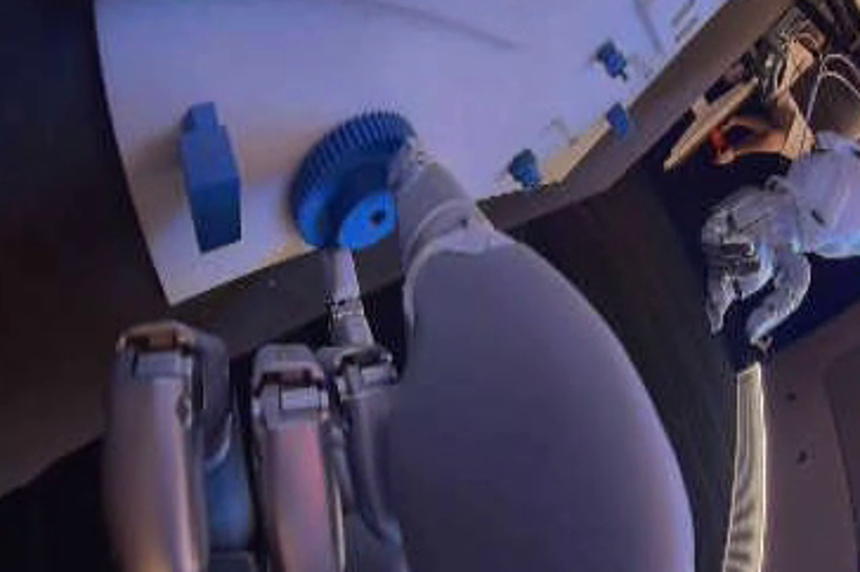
At what distance from the camera does the small upright blue block appear? Roughly is fine. Tell me briefly.

Depth: 0.06 m.

What length does the small upright blue block have? Roughly is fine. Tell me briefly.

It's 0.03 m long.

